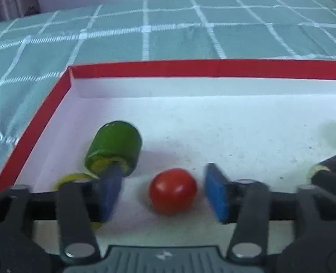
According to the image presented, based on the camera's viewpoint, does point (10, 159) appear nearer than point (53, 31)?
Yes

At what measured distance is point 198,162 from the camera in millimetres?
196

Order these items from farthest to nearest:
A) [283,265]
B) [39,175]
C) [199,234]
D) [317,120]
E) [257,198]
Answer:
[317,120]
[39,175]
[199,234]
[257,198]
[283,265]

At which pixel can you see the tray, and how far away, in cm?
[222,74], 24.1 cm

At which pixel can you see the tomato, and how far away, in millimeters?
(172, 190), 155 millimeters

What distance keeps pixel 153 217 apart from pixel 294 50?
0.274 metres

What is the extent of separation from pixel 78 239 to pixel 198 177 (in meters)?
0.124

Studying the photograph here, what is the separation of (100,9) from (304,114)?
1.364 feet

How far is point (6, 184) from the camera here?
15.4 centimetres

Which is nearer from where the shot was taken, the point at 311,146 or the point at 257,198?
the point at 257,198

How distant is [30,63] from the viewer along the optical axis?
32.8cm

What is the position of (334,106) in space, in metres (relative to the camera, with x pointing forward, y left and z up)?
(0.230, -0.153, 0.023)

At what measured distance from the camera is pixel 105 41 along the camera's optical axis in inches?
14.21

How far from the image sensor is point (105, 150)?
169 millimetres

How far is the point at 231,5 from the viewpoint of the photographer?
459 mm

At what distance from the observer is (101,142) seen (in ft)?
0.571

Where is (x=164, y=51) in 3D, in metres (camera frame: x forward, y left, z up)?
(0.332, 0.004, 0.102)

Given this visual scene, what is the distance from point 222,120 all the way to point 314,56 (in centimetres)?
18.0

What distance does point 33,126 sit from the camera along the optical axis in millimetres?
188
